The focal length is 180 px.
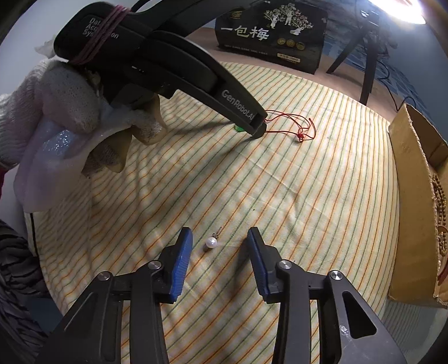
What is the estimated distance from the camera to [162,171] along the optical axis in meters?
0.17

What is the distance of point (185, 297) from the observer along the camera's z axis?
0.354 ft

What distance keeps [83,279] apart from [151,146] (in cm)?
16.6

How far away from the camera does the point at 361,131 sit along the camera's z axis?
180 millimetres

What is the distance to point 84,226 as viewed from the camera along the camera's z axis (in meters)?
0.14

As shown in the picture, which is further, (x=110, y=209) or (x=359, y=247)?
(x=110, y=209)

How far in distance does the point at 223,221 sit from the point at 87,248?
0.14m

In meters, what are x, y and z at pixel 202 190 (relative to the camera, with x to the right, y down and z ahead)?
(-0.019, 0.007, 0.152)

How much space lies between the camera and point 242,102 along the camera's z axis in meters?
0.09

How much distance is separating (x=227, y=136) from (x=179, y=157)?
0.06 meters

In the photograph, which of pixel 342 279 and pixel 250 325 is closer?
pixel 342 279

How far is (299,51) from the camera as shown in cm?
24.3

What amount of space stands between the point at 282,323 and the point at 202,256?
0.09 meters

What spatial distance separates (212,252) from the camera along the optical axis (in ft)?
0.41

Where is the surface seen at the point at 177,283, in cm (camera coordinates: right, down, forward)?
(-2.2, 4.7, 7.1)

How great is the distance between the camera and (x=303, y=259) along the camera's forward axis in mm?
116

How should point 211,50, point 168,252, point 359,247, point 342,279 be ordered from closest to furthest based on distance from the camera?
point 342,279 < point 168,252 < point 359,247 < point 211,50
